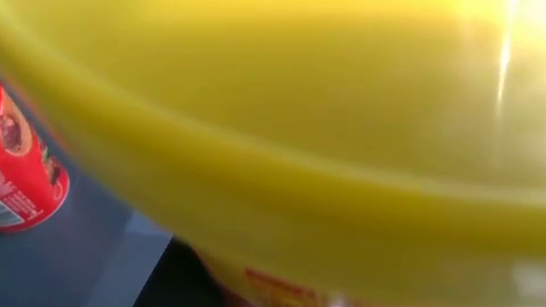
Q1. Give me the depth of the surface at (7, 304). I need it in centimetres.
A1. It's roughly 24.7 centimetres from the lens.

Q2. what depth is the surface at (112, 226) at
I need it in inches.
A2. About 11.2 inches.

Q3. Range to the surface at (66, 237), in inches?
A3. Looks like 10.8 inches.

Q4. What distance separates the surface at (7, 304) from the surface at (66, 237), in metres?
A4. It's about 0.052 metres.

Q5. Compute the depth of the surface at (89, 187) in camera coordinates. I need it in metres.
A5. 0.300 metres or so.

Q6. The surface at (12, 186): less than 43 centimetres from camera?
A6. yep

